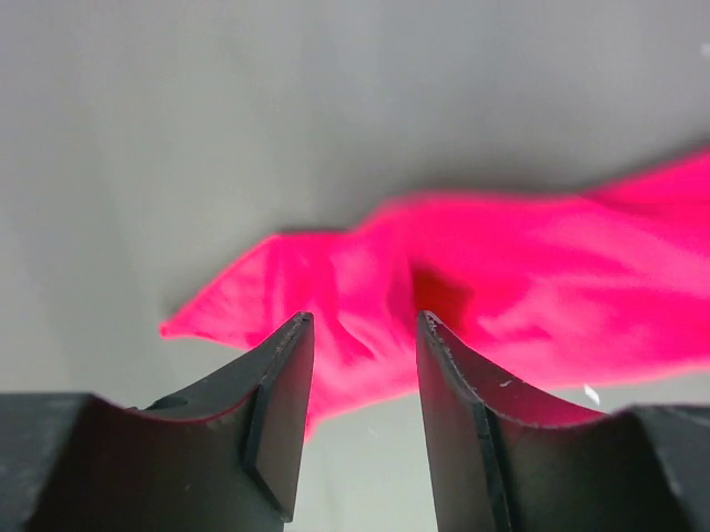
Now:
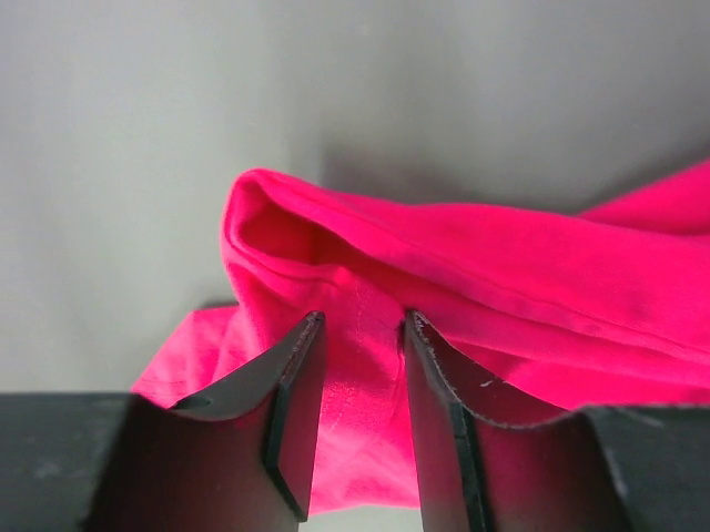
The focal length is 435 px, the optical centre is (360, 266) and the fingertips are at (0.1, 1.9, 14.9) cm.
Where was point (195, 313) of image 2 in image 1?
[278, 236]
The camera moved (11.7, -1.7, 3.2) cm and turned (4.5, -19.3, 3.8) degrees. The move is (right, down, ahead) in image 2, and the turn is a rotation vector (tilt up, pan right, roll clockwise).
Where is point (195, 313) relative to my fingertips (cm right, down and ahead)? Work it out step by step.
Same point in image 1: (278, 236)
Lens distortion: small
With the camera's turn undone = (278, 236) rotated by (-4.5, 19.3, -3.8) degrees = (425, 271)
Parallax in x = 425 - 195 = 230 px
Pixels from centre = 425 - 360 = 65 px
Depth = (focal length · move right - pixels from centre · move ahead) / parallax = (435 · 11.7 - 65 · 3.2) / 230 = (5089.5 - 208) / 230 = 4881.5 / 230 = 21.2 cm
Right of the camera = (x - centre x) · depth / focal length = (195 - 360) · 21.2 / 435 = -8.0 cm
Down from the camera = (y - centre y) · depth / focal length = (313 - 266) · 21.2 / 435 = 2.3 cm
Offset = (right, down, depth) - fingertips = (-8.0, 2.3, 21.2) - (0.1, 1.9, 14.9) = (-8.1, 0.4, 6.3) cm
Between the fingers? no
